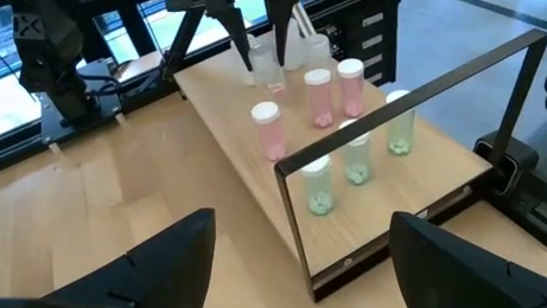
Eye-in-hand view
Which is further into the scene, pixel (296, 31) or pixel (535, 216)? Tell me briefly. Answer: That would be pixel (296, 31).
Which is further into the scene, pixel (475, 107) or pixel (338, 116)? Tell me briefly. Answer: That would be pixel (475, 107).
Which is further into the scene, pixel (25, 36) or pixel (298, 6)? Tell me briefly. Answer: That would be pixel (298, 6).
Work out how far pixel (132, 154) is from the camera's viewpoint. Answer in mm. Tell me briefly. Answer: Roughly 545 millimeters from the viewpoint.
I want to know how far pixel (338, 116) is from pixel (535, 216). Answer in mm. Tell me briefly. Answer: Looks like 215 millimeters.
